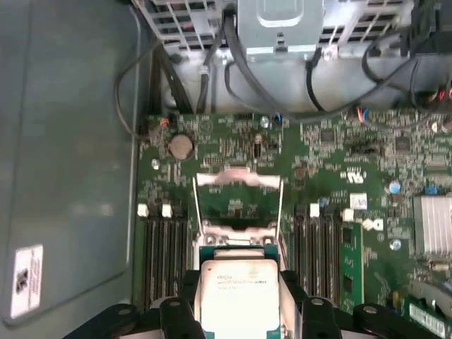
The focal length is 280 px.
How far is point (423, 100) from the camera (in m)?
0.223
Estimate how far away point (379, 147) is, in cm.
22.3
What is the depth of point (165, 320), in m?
0.095
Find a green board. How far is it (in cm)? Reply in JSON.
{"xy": [332, 162], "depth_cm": 22.7}
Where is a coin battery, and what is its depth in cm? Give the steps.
Location: (181, 146)
Edges: (180, 132), (180, 160)
Size in the image = 160 - 132 = 28 px
Actual size ≈ 2.5 cm
Depth = focal length × actual size / size in the image = 280 × 2.5 / 28 = 25.0 cm
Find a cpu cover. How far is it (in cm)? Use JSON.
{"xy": [236, 174], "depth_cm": 23.2}
